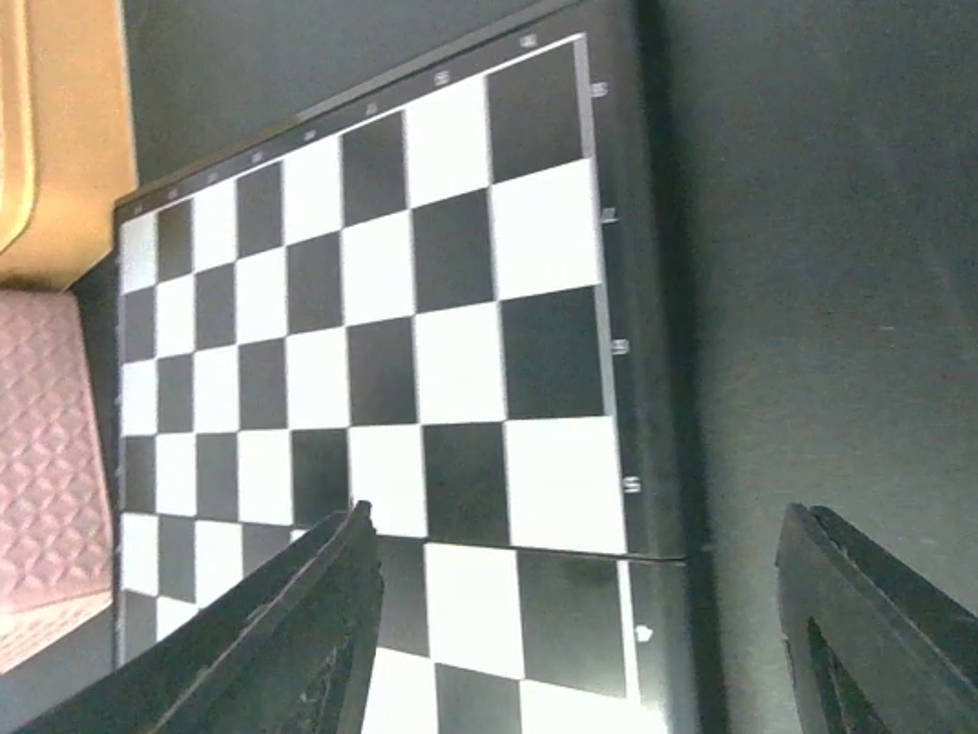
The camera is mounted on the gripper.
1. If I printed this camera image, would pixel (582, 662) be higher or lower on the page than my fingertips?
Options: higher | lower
lower
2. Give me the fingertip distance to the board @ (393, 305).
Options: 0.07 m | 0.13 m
0.13 m
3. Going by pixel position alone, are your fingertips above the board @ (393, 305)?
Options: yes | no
no
